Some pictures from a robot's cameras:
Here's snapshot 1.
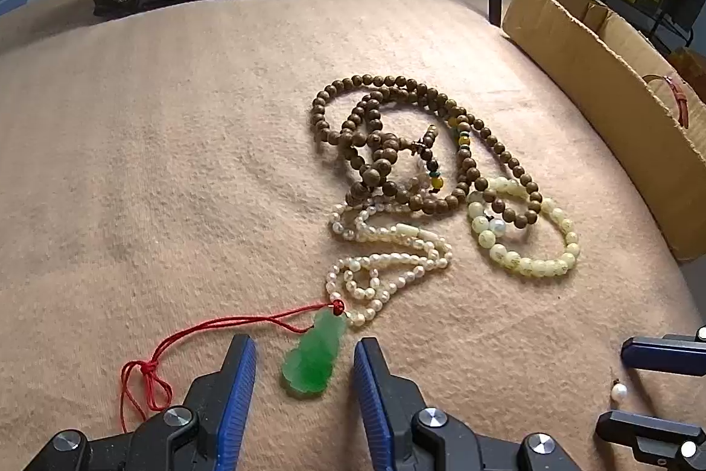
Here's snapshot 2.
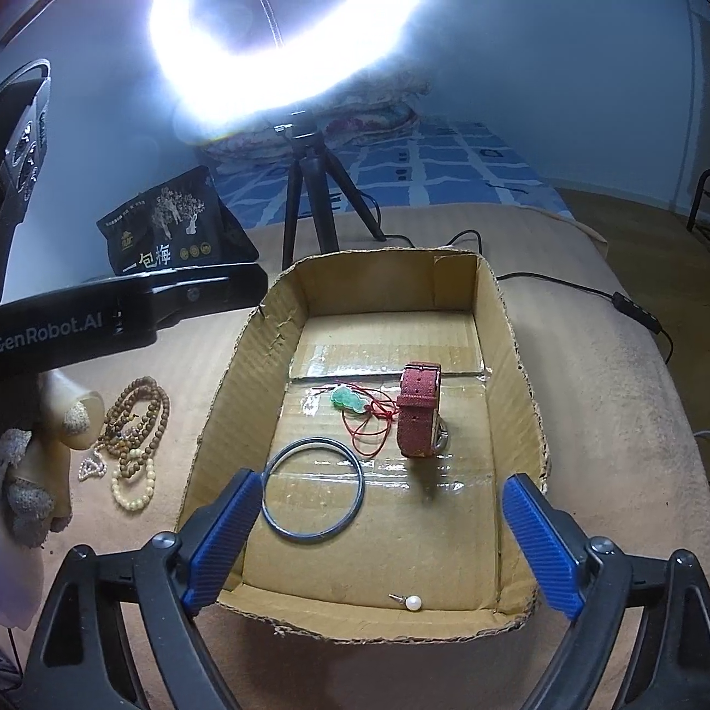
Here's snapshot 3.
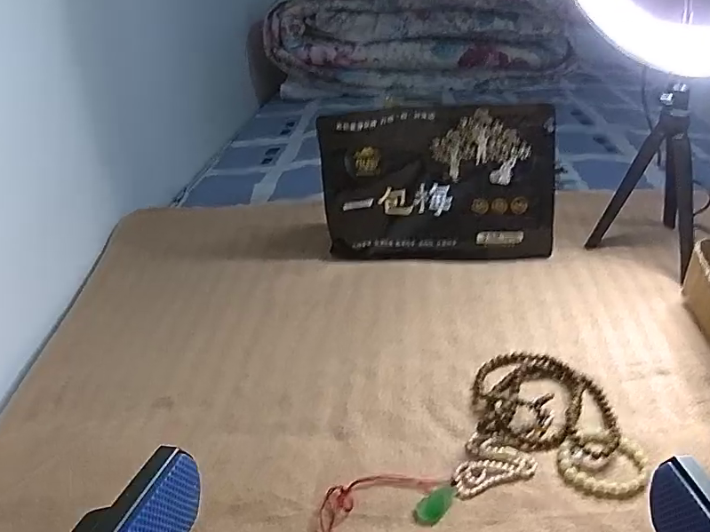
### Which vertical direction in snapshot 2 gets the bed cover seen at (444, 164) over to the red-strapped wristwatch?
down

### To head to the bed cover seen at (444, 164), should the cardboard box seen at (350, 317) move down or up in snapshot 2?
up

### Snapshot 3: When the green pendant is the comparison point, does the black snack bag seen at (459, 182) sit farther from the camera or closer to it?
farther

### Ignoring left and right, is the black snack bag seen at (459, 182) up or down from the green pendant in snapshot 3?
up

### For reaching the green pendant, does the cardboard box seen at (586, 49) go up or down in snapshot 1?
down

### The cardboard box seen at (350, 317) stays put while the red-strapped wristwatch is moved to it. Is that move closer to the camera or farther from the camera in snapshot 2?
farther

